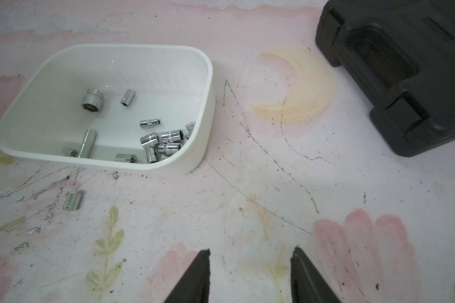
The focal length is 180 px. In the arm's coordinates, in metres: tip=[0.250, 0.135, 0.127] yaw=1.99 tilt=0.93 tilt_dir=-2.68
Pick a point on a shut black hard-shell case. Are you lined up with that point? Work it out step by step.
Shut black hard-shell case: pixel (426, 69)
Going straight down, the gripper lands at: (254, 256)
Gap right in the picture ≈ 0.199 m
Gap up in the picture ≈ 0.177 m
Picture right, in the arm's axes = (cos(yaw), sin(yaw)) = (cos(1.99), sin(1.99)) = (-0.407, 0.913)
Picture up, in the arm's axes = (-sin(yaw), cos(yaw)) = (-0.913, -0.407)
Move = gap right × picture right + gap up × picture up = 0.199 × (-0.407, 0.913) + 0.177 × (-0.913, -0.407) = (-0.243, 0.110) m
Target = tip + move = (0.250, 0.135) + (-0.243, 0.110) = (0.007, 0.245) m
Distance to move = √((-0.243)² + 0.110²) = 0.267 m
Lined up (within 0.02 m)? 0.267 ≥ 0.02, so no
